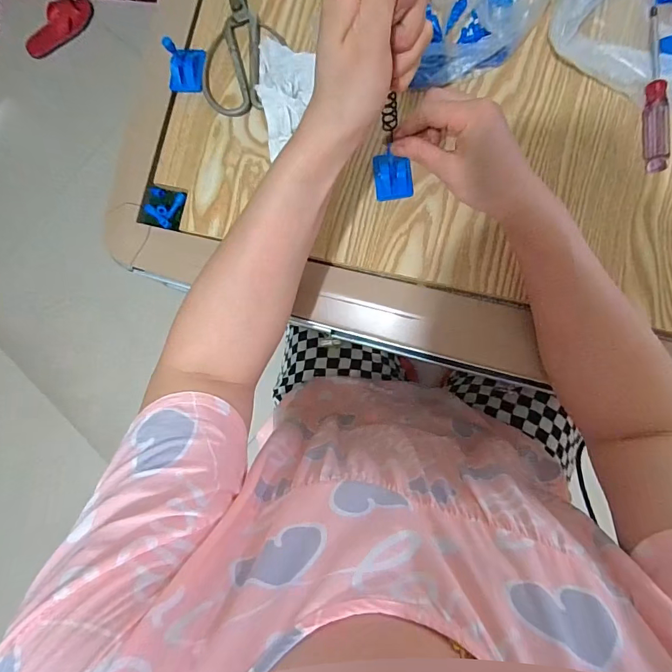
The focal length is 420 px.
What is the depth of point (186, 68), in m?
0.40
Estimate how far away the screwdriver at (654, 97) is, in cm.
36.1
